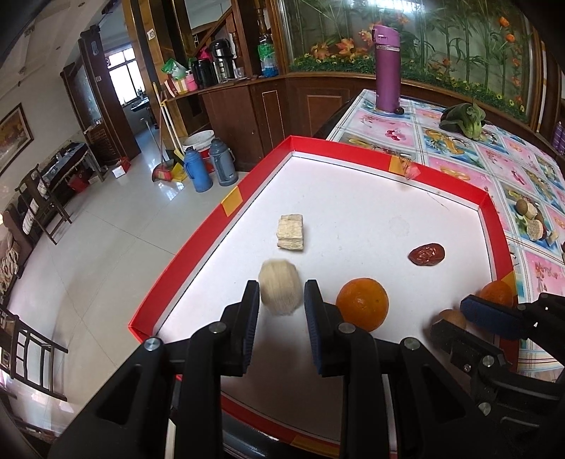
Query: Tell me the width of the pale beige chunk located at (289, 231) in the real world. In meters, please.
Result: About 0.019 m
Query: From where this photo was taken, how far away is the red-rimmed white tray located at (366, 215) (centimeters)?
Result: About 18.8 cm
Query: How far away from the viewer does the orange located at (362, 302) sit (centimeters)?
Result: About 10.8 cm
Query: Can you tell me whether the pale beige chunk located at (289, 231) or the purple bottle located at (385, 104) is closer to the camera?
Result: The pale beige chunk
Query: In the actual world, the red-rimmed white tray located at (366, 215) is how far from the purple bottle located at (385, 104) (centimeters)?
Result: About 40.3 cm
